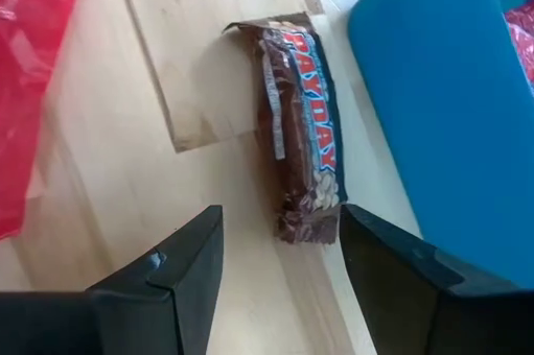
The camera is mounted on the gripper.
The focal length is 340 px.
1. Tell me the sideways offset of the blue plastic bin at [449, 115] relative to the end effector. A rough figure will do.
right by 6 centimeters
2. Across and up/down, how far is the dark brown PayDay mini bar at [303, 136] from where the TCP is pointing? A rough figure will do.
right by 1 centimeter, up by 2 centimeters
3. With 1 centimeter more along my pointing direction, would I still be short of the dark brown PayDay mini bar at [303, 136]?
yes
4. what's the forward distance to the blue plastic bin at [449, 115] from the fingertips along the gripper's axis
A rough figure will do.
3 centimeters
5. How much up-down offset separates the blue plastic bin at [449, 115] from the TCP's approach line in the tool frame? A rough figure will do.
up by 3 centimeters
